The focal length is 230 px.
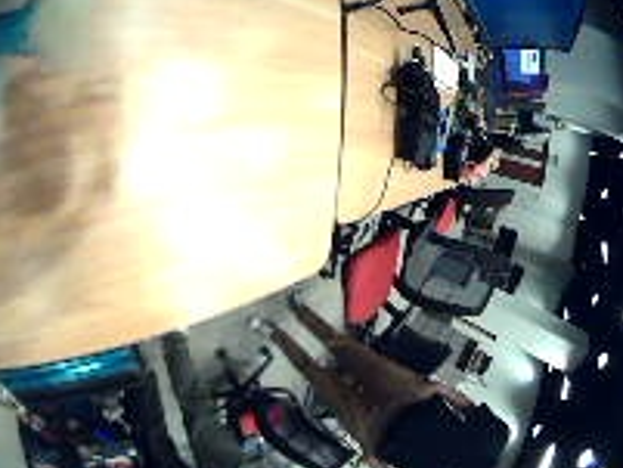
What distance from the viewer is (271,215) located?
0.24 m

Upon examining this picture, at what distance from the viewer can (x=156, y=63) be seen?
0.362ft

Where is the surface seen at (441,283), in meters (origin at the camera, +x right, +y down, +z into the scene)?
(2.164, 0.854, 3.665)

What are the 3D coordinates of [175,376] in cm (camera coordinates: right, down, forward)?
(-48.4, 57.1, 72.0)

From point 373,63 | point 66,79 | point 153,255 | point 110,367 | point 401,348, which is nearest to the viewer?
point 66,79

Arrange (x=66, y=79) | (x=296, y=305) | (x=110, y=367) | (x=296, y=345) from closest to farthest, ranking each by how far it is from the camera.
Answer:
(x=66, y=79) < (x=110, y=367) < (x=296, y=345) < (x=296, y=305)

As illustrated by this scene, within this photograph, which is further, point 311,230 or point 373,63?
point 373,63

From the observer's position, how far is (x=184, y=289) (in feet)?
0.66

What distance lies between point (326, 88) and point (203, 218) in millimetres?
191

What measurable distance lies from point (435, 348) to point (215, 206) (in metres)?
2.35

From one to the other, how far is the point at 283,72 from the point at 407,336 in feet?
7.91

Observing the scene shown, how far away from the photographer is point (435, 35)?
0.46m

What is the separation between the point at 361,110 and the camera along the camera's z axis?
0.34 m

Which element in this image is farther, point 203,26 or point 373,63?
point 373,63

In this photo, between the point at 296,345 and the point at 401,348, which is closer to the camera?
the point at 296,345

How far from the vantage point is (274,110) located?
194mm

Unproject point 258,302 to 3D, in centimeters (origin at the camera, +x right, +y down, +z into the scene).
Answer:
(-29.7, 40.7, 133.2)

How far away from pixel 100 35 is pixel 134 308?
228mm

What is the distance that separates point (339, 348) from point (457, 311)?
63.1 cm

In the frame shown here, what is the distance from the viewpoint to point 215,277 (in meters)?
0.22

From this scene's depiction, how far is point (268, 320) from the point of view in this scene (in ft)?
4.70

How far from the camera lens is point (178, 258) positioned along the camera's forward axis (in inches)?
7.30

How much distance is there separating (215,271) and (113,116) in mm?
167
